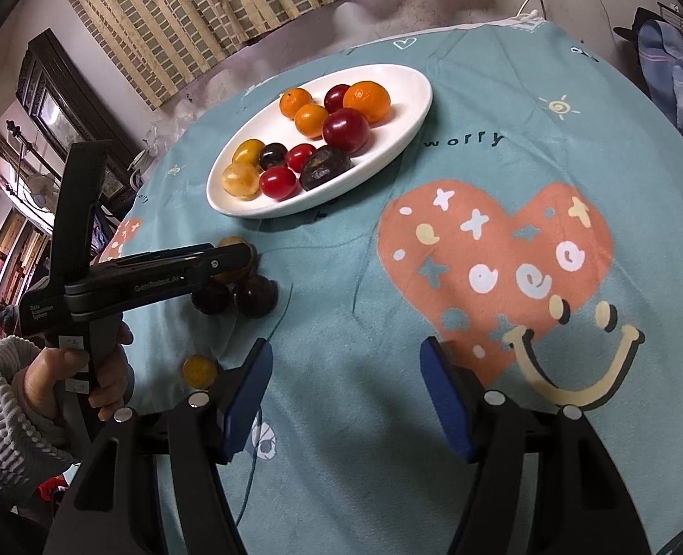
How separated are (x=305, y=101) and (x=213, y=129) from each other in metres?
0.286

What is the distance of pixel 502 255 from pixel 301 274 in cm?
13.3

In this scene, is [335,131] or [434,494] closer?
[434,494]

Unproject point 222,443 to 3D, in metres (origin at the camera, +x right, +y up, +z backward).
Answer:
(-0.033, -0.045, -0.063)

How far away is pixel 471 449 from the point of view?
0.200 feet

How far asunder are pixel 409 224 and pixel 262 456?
17.7cm

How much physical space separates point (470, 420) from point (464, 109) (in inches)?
9.87

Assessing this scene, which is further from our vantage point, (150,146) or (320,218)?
(150,146)

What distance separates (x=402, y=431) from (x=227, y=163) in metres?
0.330

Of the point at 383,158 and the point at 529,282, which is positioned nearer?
the point at 529,282

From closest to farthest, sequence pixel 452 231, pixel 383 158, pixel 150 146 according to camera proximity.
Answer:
pixel 452 231 < pixel 383 158 < pixel 150 146

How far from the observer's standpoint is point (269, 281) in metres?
0.201

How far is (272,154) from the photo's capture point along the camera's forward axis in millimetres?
259

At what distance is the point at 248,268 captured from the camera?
0.730ft

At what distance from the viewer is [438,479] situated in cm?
10.4

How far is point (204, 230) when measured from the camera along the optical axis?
292mm

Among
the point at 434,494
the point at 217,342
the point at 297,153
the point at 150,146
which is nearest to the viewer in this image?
the point at 434,494

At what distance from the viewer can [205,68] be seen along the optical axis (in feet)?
2.709

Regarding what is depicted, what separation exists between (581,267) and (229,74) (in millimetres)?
1289

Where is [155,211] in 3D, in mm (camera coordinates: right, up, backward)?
(-315, 110, -399)

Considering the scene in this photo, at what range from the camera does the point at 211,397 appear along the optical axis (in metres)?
0.076

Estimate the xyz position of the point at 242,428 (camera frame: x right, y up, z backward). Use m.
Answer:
(-0.032, -0.048, -0.078)

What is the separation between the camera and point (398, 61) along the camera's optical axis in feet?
1.036
